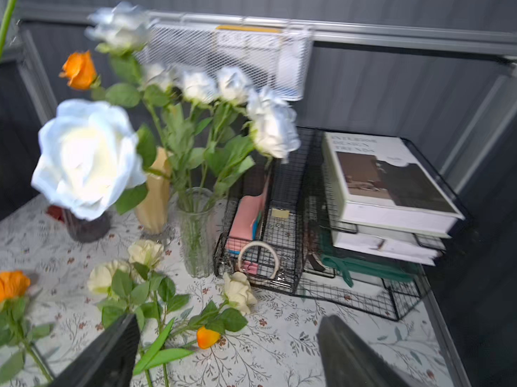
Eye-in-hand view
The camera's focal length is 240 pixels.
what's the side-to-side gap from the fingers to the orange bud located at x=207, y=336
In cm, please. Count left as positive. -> +4.6
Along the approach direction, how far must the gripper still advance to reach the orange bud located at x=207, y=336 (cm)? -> 21.9
